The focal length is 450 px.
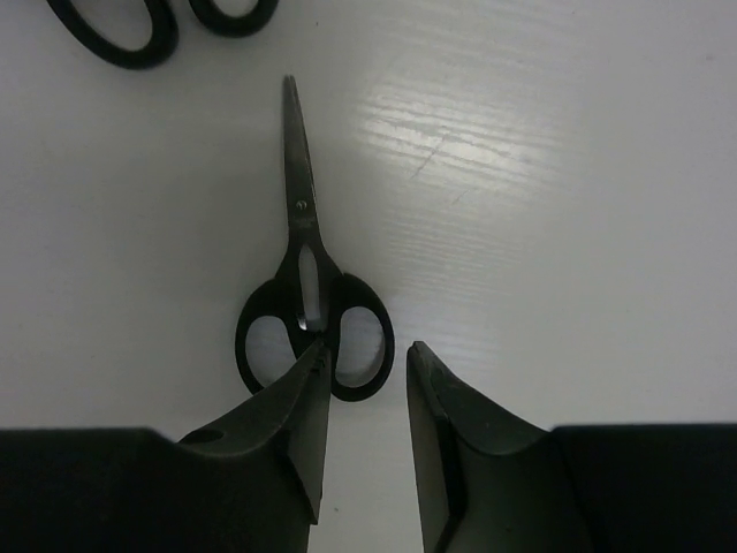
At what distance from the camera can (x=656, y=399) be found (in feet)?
0.668

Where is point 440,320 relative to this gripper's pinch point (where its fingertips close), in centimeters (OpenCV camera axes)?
(2.8, -0.7, 2.7)

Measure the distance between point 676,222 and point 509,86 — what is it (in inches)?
3.40

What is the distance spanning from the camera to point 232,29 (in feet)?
0.416

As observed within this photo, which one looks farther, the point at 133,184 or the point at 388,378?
the point at 388,378

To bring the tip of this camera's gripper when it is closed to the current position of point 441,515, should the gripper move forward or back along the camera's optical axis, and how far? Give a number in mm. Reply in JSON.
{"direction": "back", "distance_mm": 79}

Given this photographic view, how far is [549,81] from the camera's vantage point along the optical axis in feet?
0.483

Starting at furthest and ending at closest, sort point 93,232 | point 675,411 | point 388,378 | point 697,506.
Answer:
point 675,411
point 388,378
point 93,232
point 697,506

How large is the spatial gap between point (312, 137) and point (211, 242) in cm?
5.0

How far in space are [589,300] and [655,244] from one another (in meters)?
0.033

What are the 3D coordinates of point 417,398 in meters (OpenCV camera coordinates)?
(0.010, 0.026, 0.100)

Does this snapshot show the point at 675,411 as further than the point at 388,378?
Yes

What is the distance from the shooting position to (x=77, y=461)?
3.3 cm

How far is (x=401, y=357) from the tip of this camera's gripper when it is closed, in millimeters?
34

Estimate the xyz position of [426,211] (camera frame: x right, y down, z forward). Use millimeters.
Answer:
(18, -24, 159)

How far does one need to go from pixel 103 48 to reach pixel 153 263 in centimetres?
6.6

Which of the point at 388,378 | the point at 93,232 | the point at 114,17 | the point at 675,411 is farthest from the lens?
the point at 675,411

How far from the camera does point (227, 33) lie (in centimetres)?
12.8

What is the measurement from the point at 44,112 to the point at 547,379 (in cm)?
20.4

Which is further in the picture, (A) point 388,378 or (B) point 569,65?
(A) point 388,378

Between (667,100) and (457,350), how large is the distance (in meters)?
0.116

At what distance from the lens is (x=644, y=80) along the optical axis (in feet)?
0.493

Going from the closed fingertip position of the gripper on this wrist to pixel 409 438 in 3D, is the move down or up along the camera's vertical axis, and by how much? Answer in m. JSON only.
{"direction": "down", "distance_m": 0.045}

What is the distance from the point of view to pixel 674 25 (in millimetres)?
145

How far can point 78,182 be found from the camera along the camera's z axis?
0.143 m

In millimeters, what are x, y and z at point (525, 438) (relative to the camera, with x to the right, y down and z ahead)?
(24, 25, 71)

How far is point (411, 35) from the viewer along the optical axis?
0.452ft
